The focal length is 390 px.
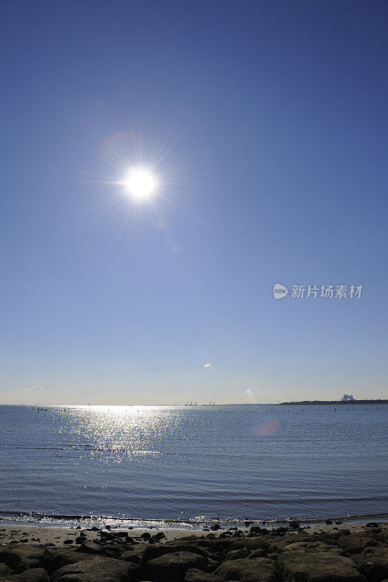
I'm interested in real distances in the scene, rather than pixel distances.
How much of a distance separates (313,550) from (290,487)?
21160 millimetres

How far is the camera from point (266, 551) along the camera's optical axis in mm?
14883

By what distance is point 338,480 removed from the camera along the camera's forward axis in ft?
117

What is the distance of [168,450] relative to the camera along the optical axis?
6253cm

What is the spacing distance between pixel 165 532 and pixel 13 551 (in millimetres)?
9618

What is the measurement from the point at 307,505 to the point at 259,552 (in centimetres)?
1560

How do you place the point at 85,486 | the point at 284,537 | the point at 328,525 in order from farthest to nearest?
1. the point at 85,486
2. the point at 328,525
3. the point at 284,537

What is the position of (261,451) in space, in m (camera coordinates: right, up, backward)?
(10.22, -24.22, -58.72)

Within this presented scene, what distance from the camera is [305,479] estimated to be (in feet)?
118

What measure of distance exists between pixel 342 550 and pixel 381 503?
17.9 metres

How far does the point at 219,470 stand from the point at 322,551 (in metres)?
30.4

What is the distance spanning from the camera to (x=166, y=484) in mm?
34719

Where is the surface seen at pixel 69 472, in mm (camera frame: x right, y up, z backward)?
(-13238, -19315, -41375)

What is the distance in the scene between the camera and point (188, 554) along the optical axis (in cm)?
1305

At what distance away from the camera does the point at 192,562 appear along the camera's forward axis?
40.9ft

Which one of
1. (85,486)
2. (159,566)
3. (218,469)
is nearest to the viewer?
(159,566)

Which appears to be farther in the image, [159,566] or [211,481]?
[211,481]

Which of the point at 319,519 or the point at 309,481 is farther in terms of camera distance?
the point at 309,481

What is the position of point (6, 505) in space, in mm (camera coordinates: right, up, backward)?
(-13193, -15170, -27438)

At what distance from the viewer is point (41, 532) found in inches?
829

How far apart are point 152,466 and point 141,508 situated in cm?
1928

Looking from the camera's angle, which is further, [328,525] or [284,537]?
[328,525]

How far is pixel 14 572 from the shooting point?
12.7m
